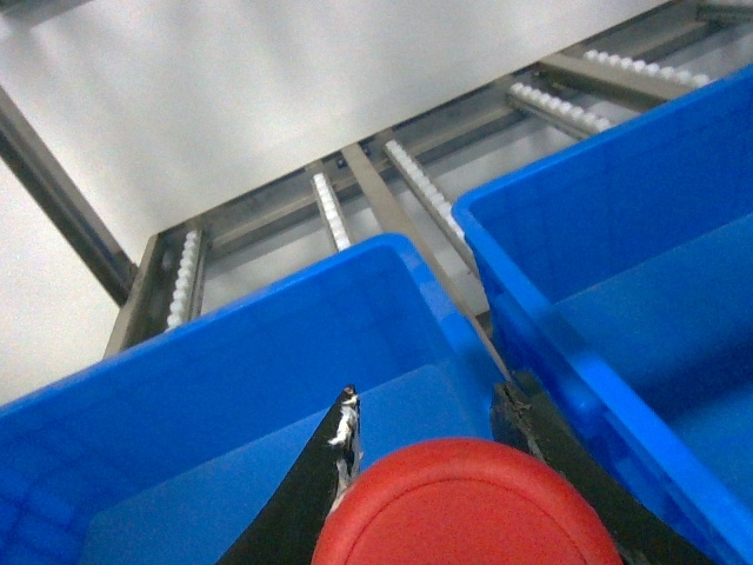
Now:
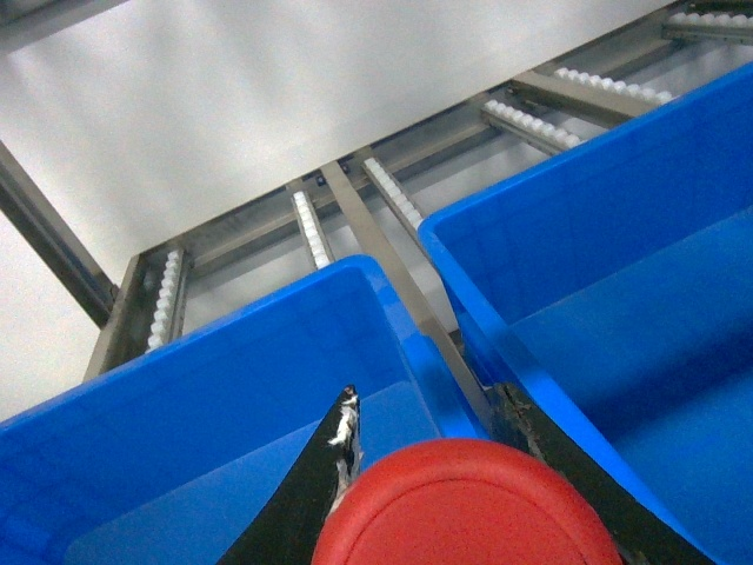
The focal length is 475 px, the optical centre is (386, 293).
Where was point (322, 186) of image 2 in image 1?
[343, 168]
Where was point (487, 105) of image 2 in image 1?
[513, 88]
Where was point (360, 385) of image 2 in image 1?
[385, 368]
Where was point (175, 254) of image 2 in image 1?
[194, 235]
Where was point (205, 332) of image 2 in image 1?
[229, 310]
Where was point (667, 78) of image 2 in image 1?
[702, 61]
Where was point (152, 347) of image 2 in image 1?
[171, 326]
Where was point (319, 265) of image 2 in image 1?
[340, 247]
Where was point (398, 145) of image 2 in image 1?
[420, 128]
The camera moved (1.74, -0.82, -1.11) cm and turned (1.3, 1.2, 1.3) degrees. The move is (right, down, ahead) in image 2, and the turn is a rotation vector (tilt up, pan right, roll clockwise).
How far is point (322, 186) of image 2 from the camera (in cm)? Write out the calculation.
In image 1: (343, 168)
Lens distortion: small
With the camera's turn undone = (343, 168) rotated by (-1.3, -1.2, -1.3) degrees = (331, 180)
Parallax in x = 331 - 322 = 9 px, too small to triangulate
Depth by eye ≈ 100.2 cm
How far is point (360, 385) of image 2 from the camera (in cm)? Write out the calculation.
In image 1: (385, 368)
Lens distortion: small
With the camera's turn undone = (385, 368) rotated by (-1.3, -1.2, -1.3) degrees = (377, 379)
Parallax in x = 377 - 360 = 17 px
Pixels from centre = 377 - 386 = -9 px
Depth = (focal length * move right - pixels from centre * move ahead) / parallax = (475 * 1.74 - (-9) * (-1.11)) / 17 = (826.5 - 9.99) / 17 = 816.51 / 17 = 48.0 cm
